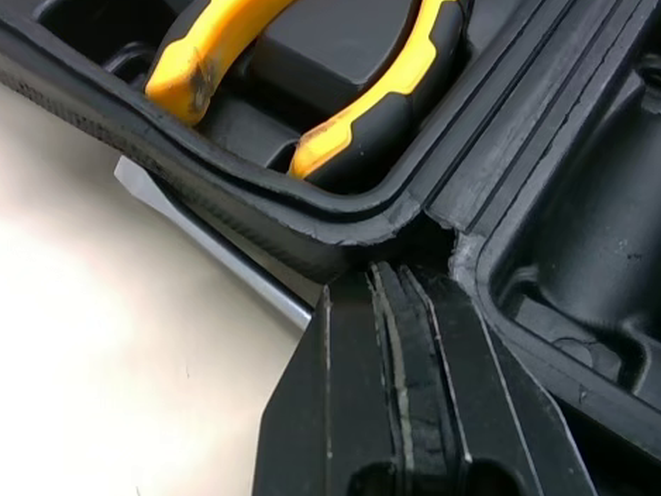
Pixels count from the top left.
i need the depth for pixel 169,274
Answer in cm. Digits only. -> 13.0
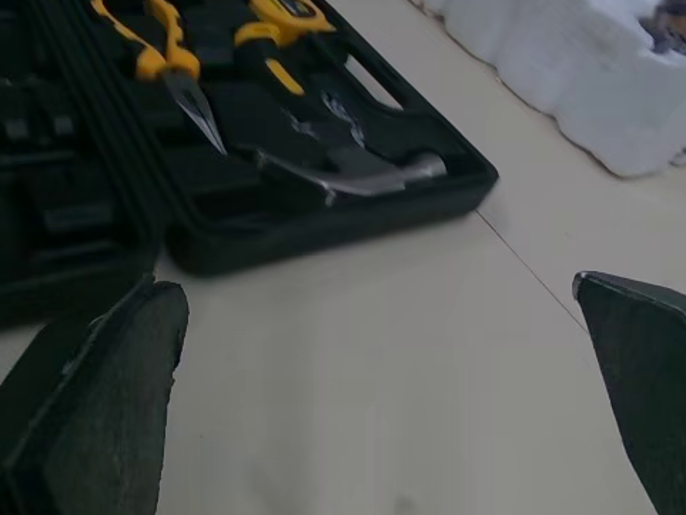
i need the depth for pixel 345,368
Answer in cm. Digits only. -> 22.8
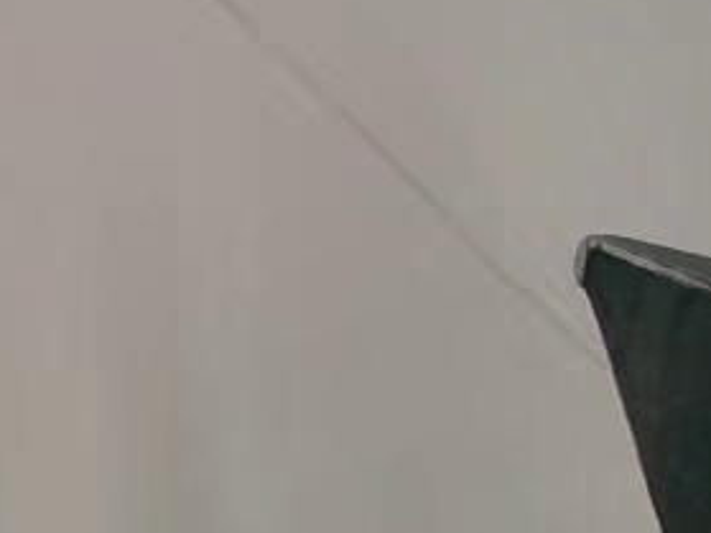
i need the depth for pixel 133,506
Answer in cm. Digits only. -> 19.9
